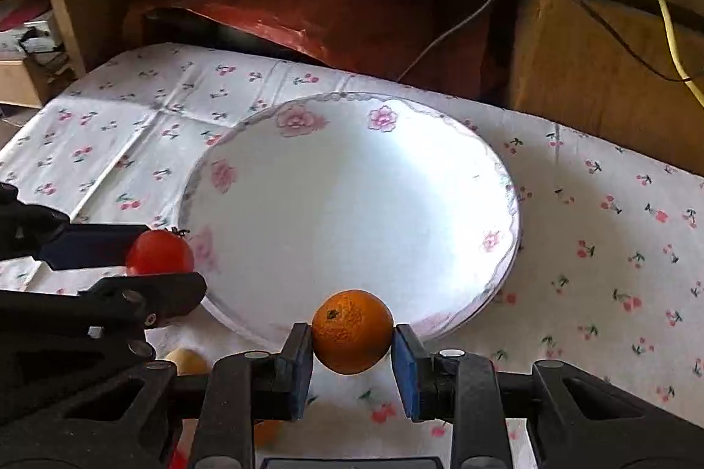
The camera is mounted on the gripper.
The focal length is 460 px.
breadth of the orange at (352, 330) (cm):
2.8
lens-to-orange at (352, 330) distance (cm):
14.0
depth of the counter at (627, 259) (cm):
24.2
